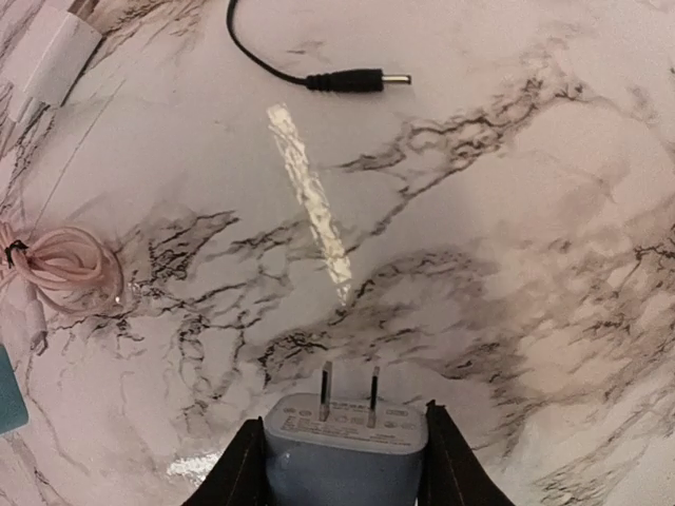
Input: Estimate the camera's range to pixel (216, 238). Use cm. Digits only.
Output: 12.4
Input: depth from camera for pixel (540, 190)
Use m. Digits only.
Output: 0.109
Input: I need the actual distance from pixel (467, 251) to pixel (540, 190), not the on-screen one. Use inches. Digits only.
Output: 1.4
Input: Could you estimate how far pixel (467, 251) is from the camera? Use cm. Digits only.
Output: 11.3
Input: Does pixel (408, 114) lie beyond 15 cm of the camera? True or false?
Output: false
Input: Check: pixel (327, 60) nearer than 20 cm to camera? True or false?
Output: true
